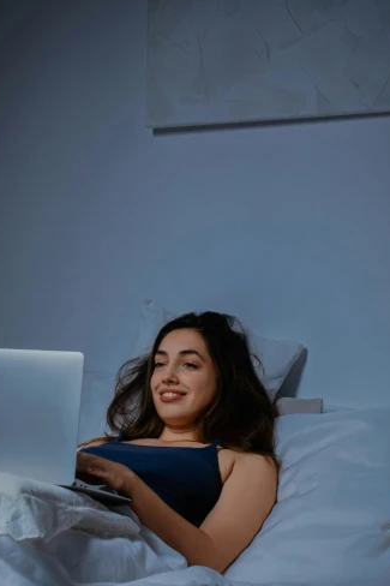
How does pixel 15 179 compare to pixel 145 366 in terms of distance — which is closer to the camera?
pixel 145 366

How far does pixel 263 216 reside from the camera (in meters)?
2.63

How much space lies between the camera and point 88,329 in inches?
114

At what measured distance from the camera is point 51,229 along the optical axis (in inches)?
117

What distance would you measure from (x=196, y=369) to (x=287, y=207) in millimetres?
521

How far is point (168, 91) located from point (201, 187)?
0.88 ft

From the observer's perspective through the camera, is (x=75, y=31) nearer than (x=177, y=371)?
No

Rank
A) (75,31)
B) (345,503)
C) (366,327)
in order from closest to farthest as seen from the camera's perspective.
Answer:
1. (345,503)
2. (366,327)
3. (75,31)

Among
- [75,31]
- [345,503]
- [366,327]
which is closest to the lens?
[345,503]

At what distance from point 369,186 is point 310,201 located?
0.15m

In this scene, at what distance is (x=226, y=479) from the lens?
2155mm

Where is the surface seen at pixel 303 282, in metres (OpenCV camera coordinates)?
(0.26, -0.03, 2.57)

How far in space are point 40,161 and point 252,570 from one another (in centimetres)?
148

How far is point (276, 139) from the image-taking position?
261cm

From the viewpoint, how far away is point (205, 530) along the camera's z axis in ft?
6.56

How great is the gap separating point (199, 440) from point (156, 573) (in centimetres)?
59

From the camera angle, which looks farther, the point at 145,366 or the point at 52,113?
the point at 52,113

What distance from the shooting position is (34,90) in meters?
3.01

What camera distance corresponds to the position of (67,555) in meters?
1.58

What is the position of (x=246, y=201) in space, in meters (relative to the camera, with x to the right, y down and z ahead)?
(0.13, -0.23, 2.66)

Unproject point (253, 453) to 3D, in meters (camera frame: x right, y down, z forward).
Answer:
(0.12, 0.33, 2.20)

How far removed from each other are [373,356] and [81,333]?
2.79 feet

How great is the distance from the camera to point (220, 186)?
106 inches
